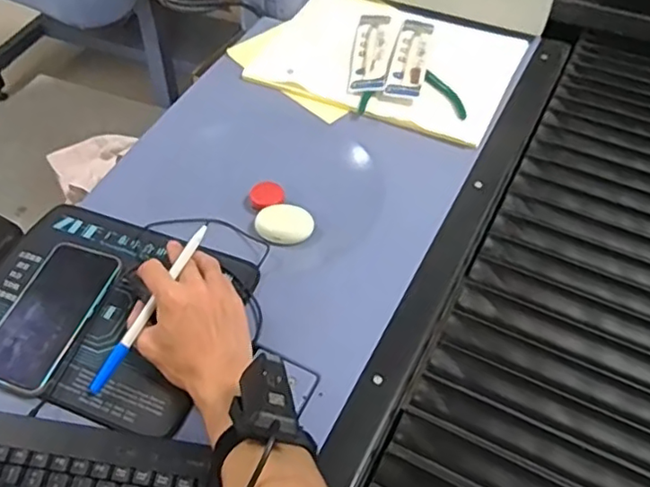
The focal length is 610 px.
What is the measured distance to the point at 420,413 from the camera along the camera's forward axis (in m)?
0.528

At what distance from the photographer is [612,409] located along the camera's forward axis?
0.555m

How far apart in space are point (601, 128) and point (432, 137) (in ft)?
0.672

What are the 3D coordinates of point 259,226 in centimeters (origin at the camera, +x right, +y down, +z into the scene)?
(-7.3, -1.7, 66.6)

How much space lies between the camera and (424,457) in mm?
506

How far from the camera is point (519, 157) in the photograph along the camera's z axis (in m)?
0.735

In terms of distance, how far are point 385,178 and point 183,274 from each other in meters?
0.280

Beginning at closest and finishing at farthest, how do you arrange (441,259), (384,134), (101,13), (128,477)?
(128,477) < (441,259) < (384,134) < (101,13)

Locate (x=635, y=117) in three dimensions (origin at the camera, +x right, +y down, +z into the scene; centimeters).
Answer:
(36.9, -14.7, 79.8)

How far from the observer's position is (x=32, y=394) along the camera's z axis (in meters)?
0.497

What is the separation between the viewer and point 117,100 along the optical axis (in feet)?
4.143

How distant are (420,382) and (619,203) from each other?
13.09 inches

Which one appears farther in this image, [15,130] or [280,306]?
[15,130]

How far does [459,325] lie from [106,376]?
32.4cm

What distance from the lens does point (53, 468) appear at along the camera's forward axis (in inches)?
17.24

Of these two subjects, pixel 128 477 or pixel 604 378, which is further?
pixel 604 378

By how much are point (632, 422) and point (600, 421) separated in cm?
2.6

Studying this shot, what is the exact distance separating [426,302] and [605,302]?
17.8cm

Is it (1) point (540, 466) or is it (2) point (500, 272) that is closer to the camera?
(1) point (540, 466)

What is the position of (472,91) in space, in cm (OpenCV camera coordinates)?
(17.8, -18.4, 79.9)

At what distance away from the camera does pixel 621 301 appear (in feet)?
2.077

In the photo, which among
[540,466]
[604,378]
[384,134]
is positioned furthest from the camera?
[384,134]

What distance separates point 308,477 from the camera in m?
0.374
